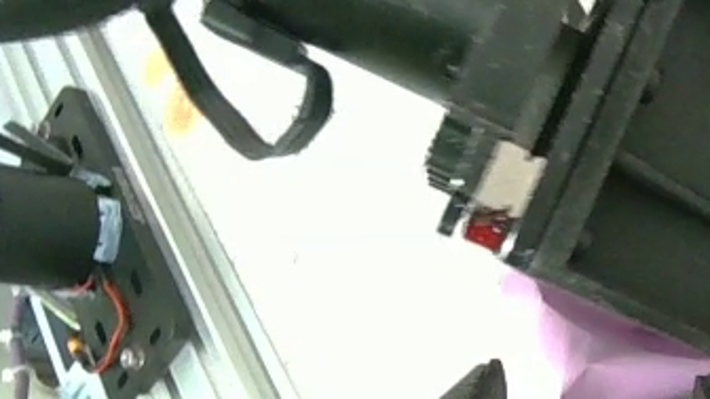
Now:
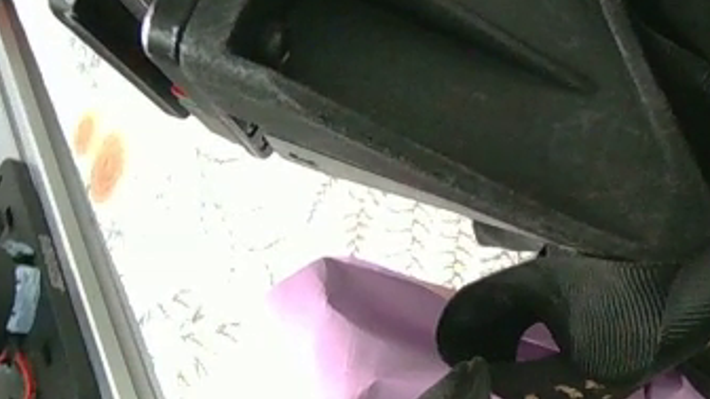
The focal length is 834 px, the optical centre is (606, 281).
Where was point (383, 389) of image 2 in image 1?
[591, 371]
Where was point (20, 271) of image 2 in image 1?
[102, 203]
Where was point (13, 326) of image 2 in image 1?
[100, 255]
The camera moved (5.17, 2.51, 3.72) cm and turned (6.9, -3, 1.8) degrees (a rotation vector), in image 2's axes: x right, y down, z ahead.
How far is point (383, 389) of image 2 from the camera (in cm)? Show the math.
Match in image 1: (591, 371)
Lens distortion: small
With the camera's turn undone = (591, 371) rotated by (-6.9, 3, -1.8) degrees = (639, 474)
Disparity in x = 639 - 383 = 256 px
Pixels from centre = 639 - 606 = 33 px
Depth = (focal length * move right - pixels from centre * move ahead) / disparity = (834 * 5.17 - 33 * 3.72) / 256 = (4311.78 - 122.76) / 256 = 4189.02 / 256 = 16.4 cm
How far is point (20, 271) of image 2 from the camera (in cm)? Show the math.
Match in image 1: (102, 203)
Lens distortion: too large to triangulate
Estimated depth ≈ 42.3 cm
